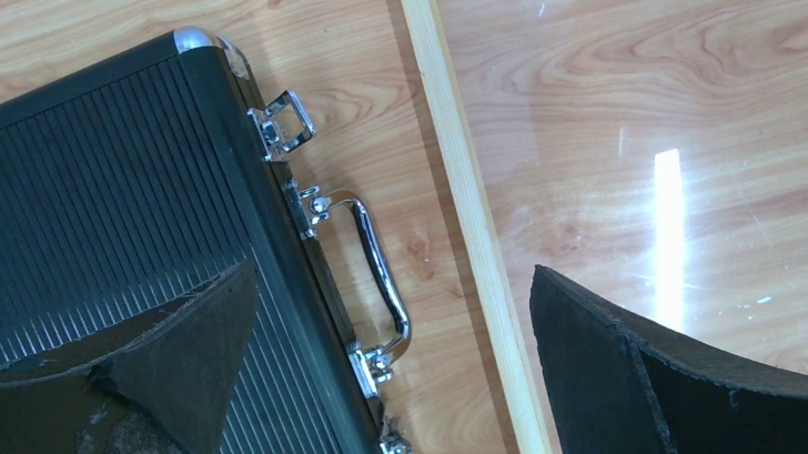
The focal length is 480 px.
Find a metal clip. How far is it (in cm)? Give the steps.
Pixel: (278, 143)
Endpoints: (270, 103), (292, 149)
Apparent size = sqrt((292 - 270)**2 + (149 - 103)**2) = 51 px
True size ~ 2.5 cm
Depth = focal length * true size / apparent size = 480 * 2.5 / 51 = 23.5 cm
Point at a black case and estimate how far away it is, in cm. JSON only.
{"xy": [101, 190], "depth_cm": 22.6}
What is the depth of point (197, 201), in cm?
22.5
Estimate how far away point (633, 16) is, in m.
0.273
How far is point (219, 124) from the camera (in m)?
0.221
